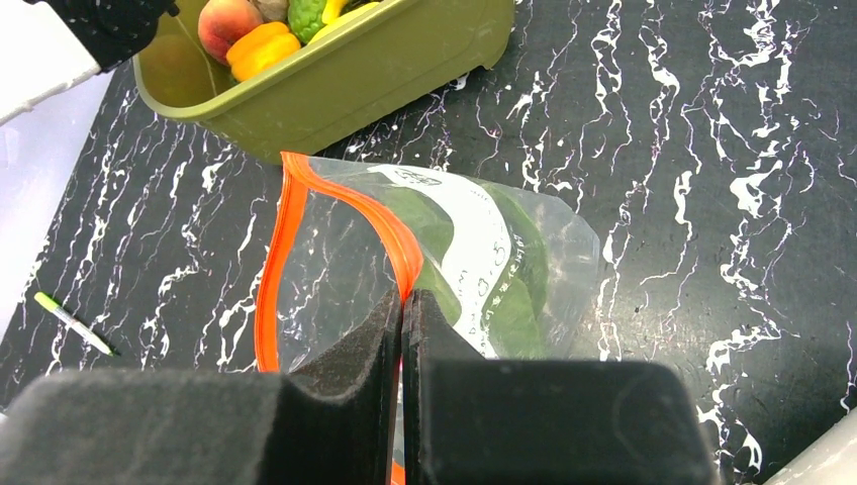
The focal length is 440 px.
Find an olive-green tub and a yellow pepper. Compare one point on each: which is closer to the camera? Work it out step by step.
Olive-green tub: pixel (397, 53), depth ≈ 40.4 cm
Yellow pepper: pixel (269, 44), depth ≈ 48.5 cm
Compare the depths: 40.4 < 48.5
Closer to the camera: olive-green tub
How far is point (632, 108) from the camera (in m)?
0.443
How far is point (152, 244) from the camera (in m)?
0.573
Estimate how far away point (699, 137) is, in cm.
41.7
